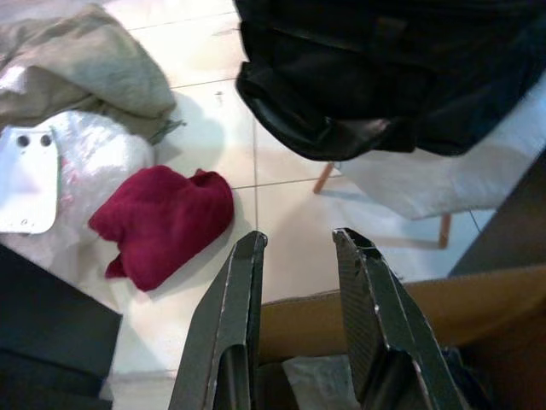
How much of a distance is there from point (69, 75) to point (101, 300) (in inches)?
22.69

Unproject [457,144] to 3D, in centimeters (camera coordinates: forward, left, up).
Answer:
(50.3, -26.3, 8.4)

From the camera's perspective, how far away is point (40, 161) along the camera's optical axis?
0.830 metres

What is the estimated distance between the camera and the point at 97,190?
86.2cm

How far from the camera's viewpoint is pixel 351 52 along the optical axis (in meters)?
0.460

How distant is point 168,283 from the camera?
902 mm

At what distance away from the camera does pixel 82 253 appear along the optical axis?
929 millimetres

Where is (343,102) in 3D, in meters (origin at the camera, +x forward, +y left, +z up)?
(0.520, -0.100, 0.150)

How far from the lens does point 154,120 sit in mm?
1136

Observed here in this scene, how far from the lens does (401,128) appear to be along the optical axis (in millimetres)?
487

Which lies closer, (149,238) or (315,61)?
(315,61)

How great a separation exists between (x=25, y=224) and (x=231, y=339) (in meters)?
0.937

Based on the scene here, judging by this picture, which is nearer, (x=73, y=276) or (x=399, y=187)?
(x=399, y=187)

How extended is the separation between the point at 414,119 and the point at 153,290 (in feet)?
2.415

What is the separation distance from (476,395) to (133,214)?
2.562 ft

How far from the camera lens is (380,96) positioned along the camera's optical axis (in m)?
0.476

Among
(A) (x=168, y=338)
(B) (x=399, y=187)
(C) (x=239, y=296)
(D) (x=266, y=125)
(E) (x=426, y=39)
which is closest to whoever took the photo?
(C) (x=239, y=296)

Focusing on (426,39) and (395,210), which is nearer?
(426,39)

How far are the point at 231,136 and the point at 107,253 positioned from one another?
52.9cm

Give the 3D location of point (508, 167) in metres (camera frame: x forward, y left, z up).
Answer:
(0.547, -0.366, 0.055)

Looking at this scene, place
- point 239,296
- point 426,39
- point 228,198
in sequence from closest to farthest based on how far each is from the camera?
point 239,296
point 426,39
point 228,198

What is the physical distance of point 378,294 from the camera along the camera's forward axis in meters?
0.076

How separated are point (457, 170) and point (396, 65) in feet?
0.827
